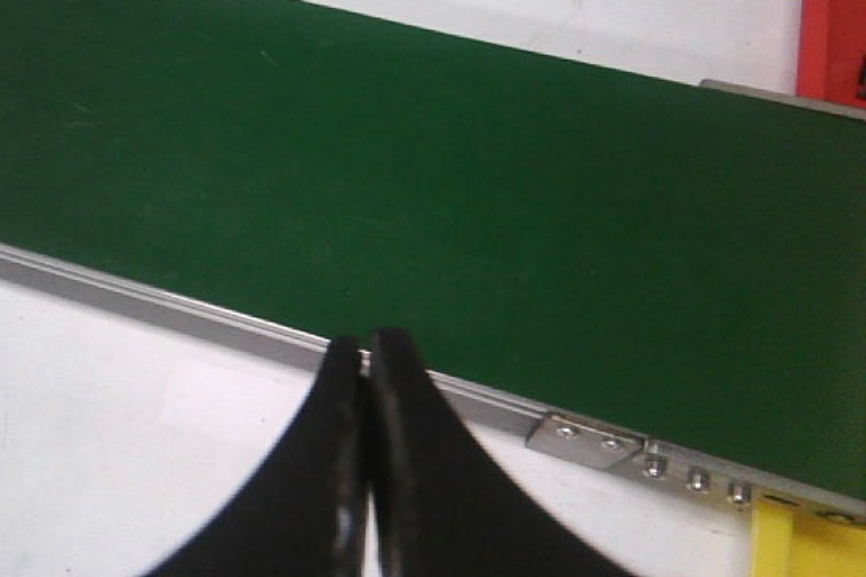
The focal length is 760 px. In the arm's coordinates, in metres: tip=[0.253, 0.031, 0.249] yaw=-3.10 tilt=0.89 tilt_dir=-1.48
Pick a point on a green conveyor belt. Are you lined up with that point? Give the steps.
Green conveyor belt: pixel (627, 249)
Going straight down, the gripper lands at: (407, 523)
Error right in the image: about 0.088 m
Error up in the image: about 0.090 m
Image right, in the arm's axes = (cos(yaw), sin(yaw)) = (cos(-3.10), sin(-3.10)) = (-0.999, -0.042)
Image up, in the arm's axes = (-sin(yaw), cos(yaw)) = (0.042, -0.999)
Move = error right * image right + error up * image up = 0.088 * (-0.999, -0.042) + 0.090 * (0.042, -0.999) = (-0.084, -0.094) m
New position = tip + move = (0.253, 0.031) + (-0.084, -0.094) = (0.169, -0.063) m
Distance to move = sqrt((-0.084)^2 + (-0.094)^2) = 0.126 m
Lined up (within 0.02 m)? 0.126 >= 0.02, so no
